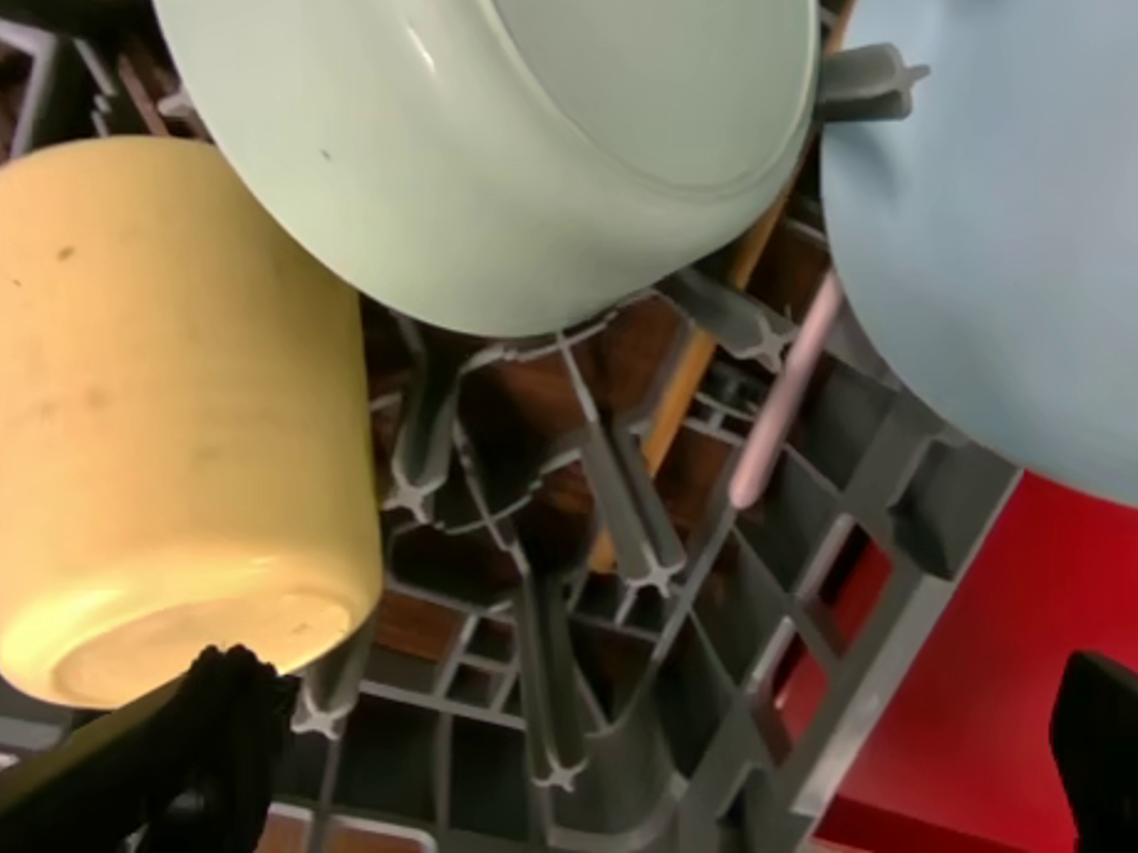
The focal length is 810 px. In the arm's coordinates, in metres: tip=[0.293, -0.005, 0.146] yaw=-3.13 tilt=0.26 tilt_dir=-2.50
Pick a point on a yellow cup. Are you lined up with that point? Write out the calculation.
Yellow cup: pixel (147, 407)
Where the gripper would land: (558, 369)
Error right in the image ≈ -0.069 m
Error up in the image ≈ 0.025 m (as if seen from straight overhead; perspective puts the point's pixel below the landing spot)
Image right, in the arm's axes = (cos(yaw), sin(yaw)) = (cos(-3.13), sin(-3.13)) = (-1.000, -0.012)
Image up, in the arm's axes = (-sin(yaw), cos(yaw)) = (0.012, -1.000)
Move = error right · image right + error up · image up = -0.069 · (-1.000, -0.012) + 0.025 · (0.012, -1.000) = (0.069, -0.024) m
Goal = tip + move = (0.293, -0.005) + (0.069, -0.024) = (0.362, -0.029) m
Length of the move = √(0.069² + (-0.024)²) = 0.073 m
Lined up (within 0.02 m)? 0.073 ≥ 0.02, so no
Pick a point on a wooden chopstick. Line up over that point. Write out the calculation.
Wooden chopstick: pixel (668, 420)
Where the gripper would land: (558, 369)
Error right in the image ≈ 0.028 m
Error up in the image ≈ -0.009 m
Image right, in the arm's axes = (cos(yaw), sin(yaw)) = (cos(-3.13), sin(-3.13)) = (-1.000, -0.012)
Image up, in the arm's axes = (-sin(yaw), cos(yaw)) = (0.012, -1.000)
Move = error right · image right + error up · image up = 0.028 · (-1.000, -0.012) + (-0.009) · (0.012, -1.000) = (-0.028, 0.009) m
Goal = tip + move = (0.293, -0.005) + (-0.028, 0.009) = (0.265, 0.004) m
Length of the move = √((-0.028)² + 0.009²) = 0.029 m
Lined up before the move (within 0.02 m)? 0.029 ≥ 0.02, so no
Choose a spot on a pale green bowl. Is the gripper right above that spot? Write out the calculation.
Pale green bowl: pixel (494, 110)
Where the gripper would land: (558, 369)
Error right in the image ≈ -0.015 m
Error up in the image ≈ 0.066 m
Image right, in the arm's axes = (cos(yaw), sin(yaw)) = (cos(-3.13), sin(-3.13)) = (-1.000, -0.012)
Image up, in the arm's axes = (-sin(yaw), cos(yaw)) = (0.012, -1.000)
Move = error right · image right + error up · image up = -0.015 · (-1.000, -0.012) + 0.066 · (0.012, -1.000) = (0.016, -0.066) m
Goal = tip + move = (0.293, -0.005) + (0.016, -0.066) = (0.309, -0.071) m
Length of the move = √(0.016² + (-0.066)²) = 0.068 m
Lined up (within 0.02 m)? 0.068 ≥ 0.02, so no
